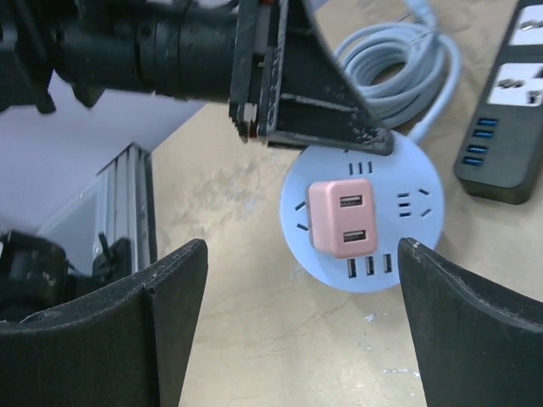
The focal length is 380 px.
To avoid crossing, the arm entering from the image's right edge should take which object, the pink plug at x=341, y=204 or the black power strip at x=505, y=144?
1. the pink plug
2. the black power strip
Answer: 2. the black power strip
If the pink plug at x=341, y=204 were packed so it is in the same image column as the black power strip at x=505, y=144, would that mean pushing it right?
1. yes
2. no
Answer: 1. yes
